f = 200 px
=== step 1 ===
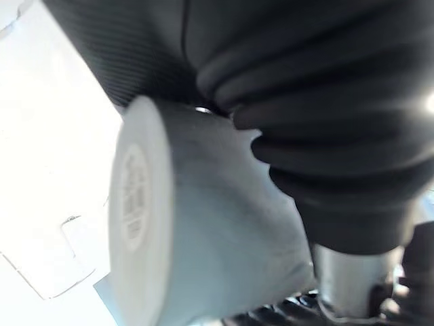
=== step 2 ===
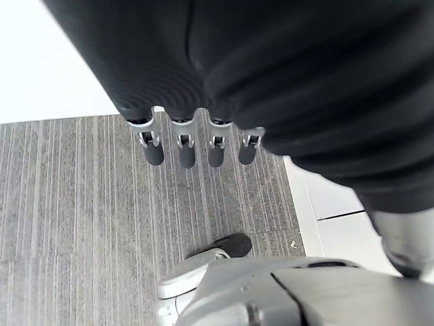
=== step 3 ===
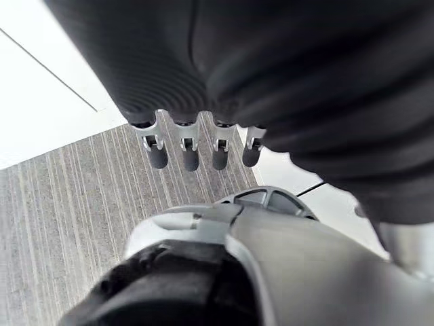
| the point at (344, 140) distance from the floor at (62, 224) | 74.6cm |
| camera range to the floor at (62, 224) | 59.0cm |
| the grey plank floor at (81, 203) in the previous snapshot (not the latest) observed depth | 52.8cm |
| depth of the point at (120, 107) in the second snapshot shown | 10.0cm |
